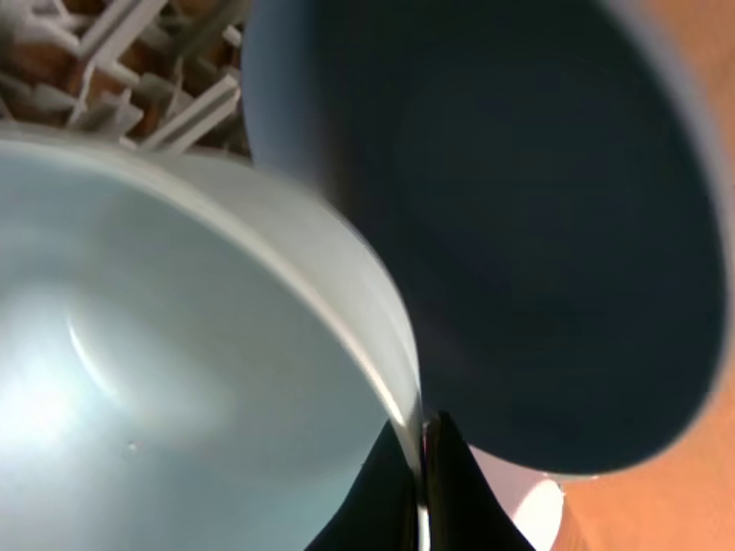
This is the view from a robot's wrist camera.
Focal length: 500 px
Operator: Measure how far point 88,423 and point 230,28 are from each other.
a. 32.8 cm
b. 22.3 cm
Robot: b
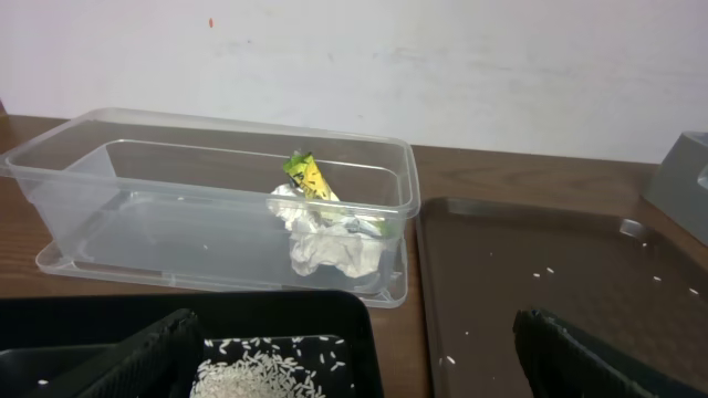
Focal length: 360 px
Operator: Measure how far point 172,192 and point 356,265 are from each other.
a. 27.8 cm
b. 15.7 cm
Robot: b
